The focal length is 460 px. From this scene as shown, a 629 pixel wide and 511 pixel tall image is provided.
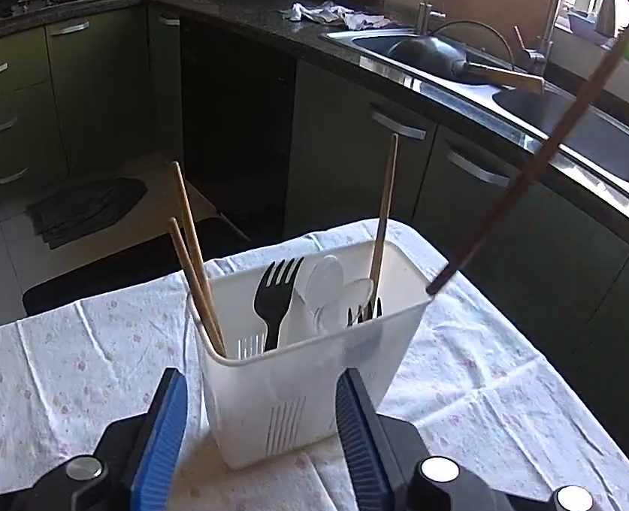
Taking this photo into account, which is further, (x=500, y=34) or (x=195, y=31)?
(x=195, y=31)

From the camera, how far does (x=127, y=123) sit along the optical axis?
1752 millimetres

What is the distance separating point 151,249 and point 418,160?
3.481ft

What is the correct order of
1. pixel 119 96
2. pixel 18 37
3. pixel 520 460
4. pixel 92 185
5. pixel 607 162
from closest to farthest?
pixel 520 460 < pixel 607 162 < pixel 18 37 < pixel 119 96 < pixel 92 185

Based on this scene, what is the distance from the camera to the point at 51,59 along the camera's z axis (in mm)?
1358

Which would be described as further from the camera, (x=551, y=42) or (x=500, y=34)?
(x=500, y=34)

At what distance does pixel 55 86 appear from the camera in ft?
4.70

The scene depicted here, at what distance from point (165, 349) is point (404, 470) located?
0.37m

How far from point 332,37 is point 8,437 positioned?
1036mm

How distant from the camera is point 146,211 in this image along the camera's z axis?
1.73 metres

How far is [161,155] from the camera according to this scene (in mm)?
1926

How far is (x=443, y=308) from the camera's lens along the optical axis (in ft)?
1.63

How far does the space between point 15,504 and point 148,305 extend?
1.315 ft

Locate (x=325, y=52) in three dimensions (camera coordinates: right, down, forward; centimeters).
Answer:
(3.1, -43.4, 92.9)

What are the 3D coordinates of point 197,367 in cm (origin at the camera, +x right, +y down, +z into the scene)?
(-10.5, 10.2, 40.0)

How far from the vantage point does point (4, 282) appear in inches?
53.06

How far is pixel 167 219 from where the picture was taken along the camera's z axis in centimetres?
170.8

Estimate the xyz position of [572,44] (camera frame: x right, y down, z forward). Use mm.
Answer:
(694, -551, 992)

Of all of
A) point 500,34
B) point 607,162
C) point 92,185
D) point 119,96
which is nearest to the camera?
point 607,162

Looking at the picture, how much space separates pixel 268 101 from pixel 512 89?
0.61m

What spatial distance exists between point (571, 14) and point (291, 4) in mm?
864

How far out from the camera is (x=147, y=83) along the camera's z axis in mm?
1700

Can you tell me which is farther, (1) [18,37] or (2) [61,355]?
(1) [18,37]
